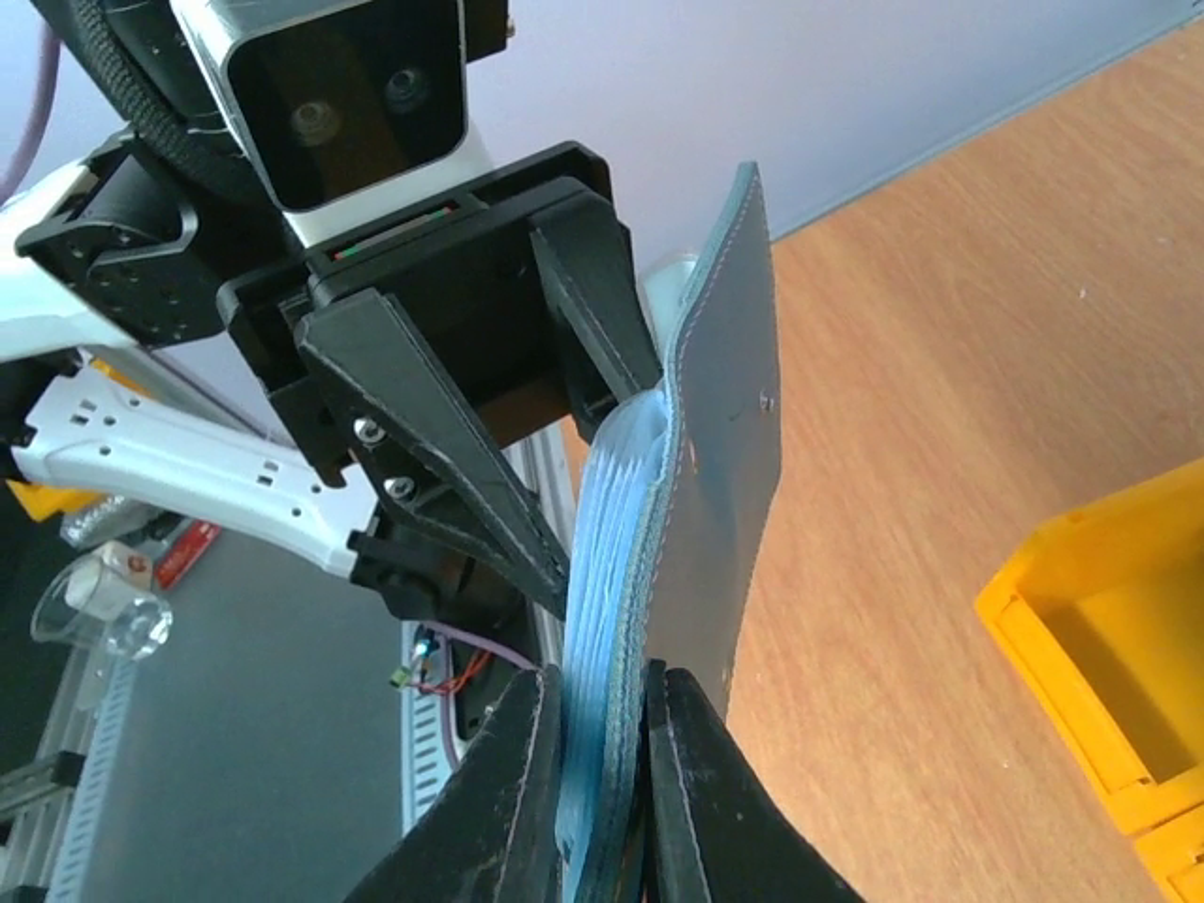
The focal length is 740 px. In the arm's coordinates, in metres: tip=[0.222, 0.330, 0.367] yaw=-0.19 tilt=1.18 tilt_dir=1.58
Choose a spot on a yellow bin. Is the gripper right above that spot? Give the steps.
Yellow bin: at (1093, 610)
Where the gripper would land: (601, 708)
Error right in the picture ≈ 0.124 m
Error up in the picture ≈ 0.146 m
Picture right, in the arm's axes = (cos(yaw), sin(yaw)) = (cos(-0.19), sin(-0.19)) = (0.982, -0.189)
Picture up, in the arm's axes = (-sin(yaw), cos(yaw)) = (0.189, 0.982)
Move = error right × picture right + error up × picture up = 0.124 × (0.982, -0.189) + 0.146 × (0.189, 0.982) = (0.149, 0.120) m
New position = tip + move = (0.222, 0.330) + (0.149, 0.120) = (0.371, 0.450) m
Distance to move = √(0.149² + 0.120²) = 0.191 m
Lined up (within 0.02 m)? 0.191 ≥ 0.02, so no
